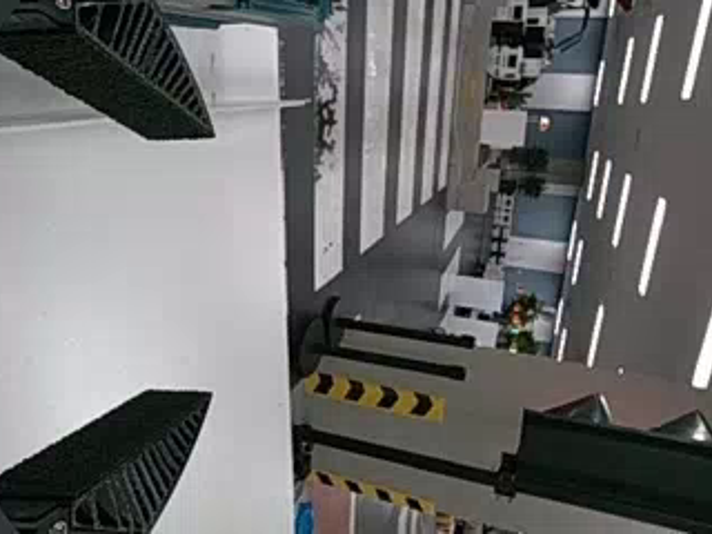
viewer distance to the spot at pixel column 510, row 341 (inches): 413.4
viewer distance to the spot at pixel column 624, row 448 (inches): 62.1
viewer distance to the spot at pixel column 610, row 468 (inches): 62.2
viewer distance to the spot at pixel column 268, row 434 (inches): 28.9
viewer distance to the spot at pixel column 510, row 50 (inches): 317.1
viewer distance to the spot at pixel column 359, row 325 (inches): 118.0
